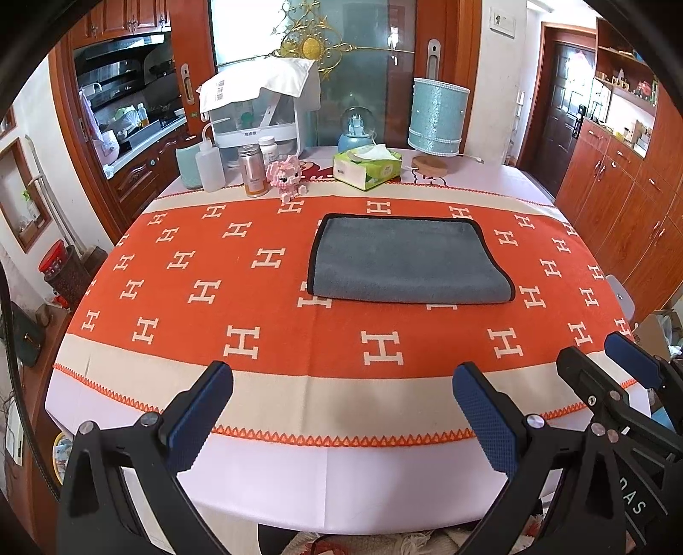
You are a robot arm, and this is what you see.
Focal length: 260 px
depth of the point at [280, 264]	40.0 centimetres.
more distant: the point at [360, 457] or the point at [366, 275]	The point at [366, 275].
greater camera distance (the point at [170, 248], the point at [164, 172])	The point at [164, 172].
